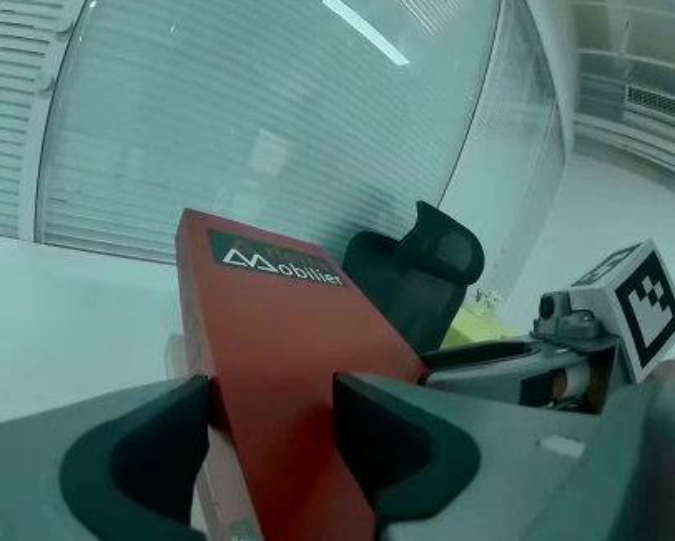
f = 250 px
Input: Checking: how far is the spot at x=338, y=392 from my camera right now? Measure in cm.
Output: 9.4 centimetres
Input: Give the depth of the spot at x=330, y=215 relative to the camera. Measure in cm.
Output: 64.2 centimetres
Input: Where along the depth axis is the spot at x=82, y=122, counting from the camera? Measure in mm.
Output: 228 millimetres
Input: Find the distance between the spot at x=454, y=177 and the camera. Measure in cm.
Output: 88.5 centimetres
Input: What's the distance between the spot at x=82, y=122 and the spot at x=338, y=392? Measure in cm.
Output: 51.0 centimetres
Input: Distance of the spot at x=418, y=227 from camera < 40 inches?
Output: Yes
